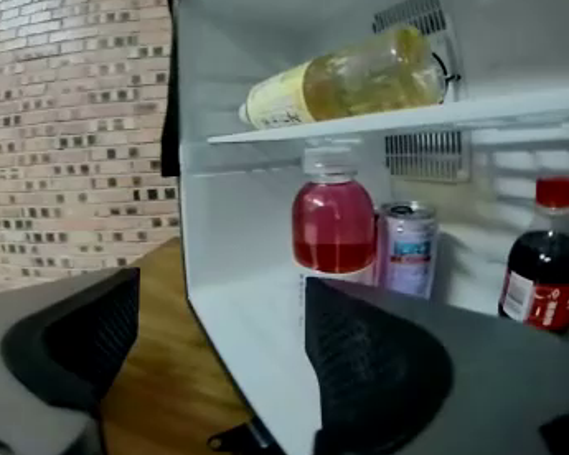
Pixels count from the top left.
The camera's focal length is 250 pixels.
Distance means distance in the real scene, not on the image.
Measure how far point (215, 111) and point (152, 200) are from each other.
~81 cm
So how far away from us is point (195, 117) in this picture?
~27 cm
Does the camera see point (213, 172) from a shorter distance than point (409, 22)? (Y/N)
N
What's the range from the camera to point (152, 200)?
~95 cm
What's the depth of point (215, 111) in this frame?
~28 cm
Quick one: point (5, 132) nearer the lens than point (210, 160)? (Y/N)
N
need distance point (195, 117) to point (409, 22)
~27 cm
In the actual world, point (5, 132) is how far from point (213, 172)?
~120 cm
